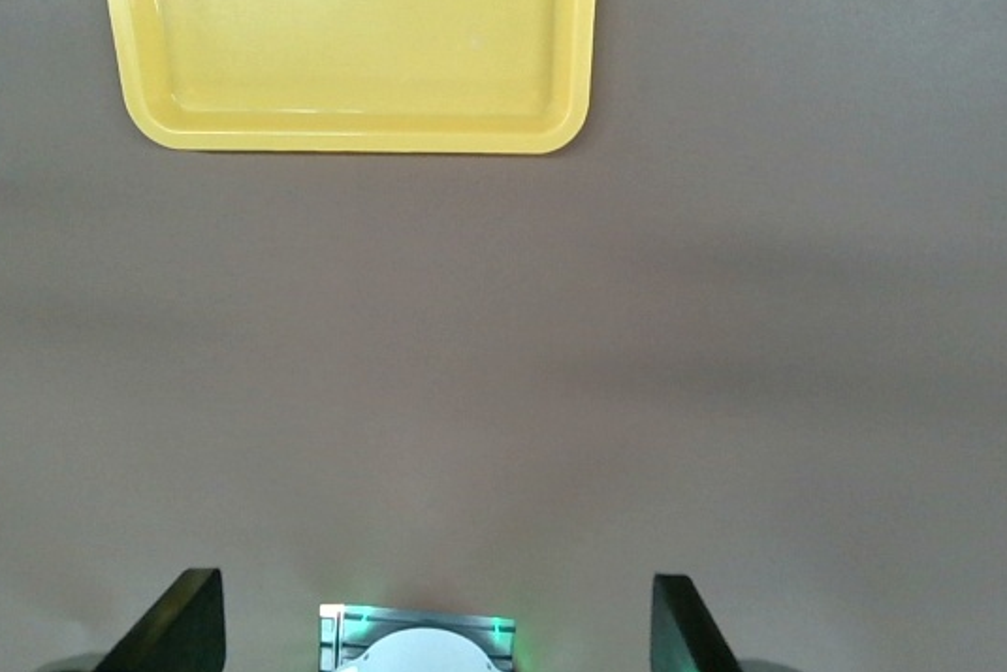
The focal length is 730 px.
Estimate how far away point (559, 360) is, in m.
0.626
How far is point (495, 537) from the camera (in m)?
0.696
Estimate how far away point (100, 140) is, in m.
0.555
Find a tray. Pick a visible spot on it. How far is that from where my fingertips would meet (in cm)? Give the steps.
Where the fingertips would meet: pixel (444, 590), depth ≈ 16.4 cm
Tray: pixel (302, 10), depth ≈ 52.1 cm
Forward = object depth − fingertip depth = 52.1 − 16.4 = 35.7 cm
Right of the fingertips ≈ -12.6 cm
Down from the fingertips ≈ -28.6 cm
Straight-line distance = √(forward² + right² + down²) = √(35.7² + (-12.6)² + (-28.6)²) = 47.4 cm
